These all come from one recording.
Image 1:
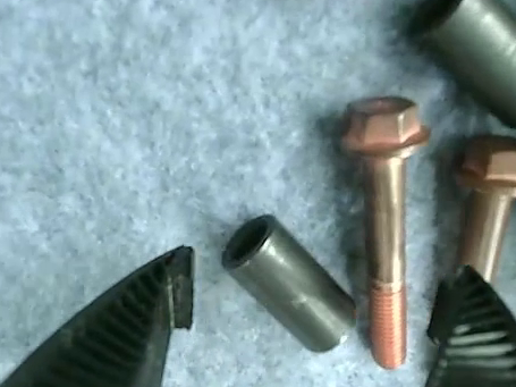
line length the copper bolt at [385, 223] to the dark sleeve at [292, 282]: 1.1 inches.
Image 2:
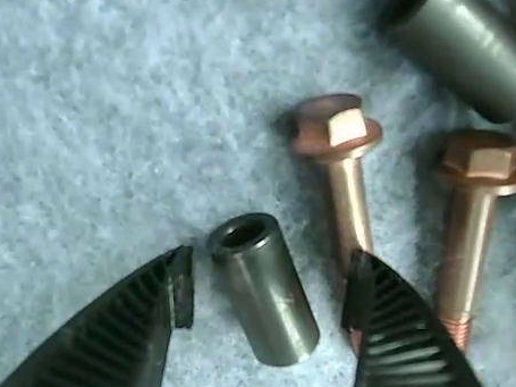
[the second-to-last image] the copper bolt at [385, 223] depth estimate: 4.9 inches.
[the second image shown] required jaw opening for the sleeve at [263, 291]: 0.6 inches.
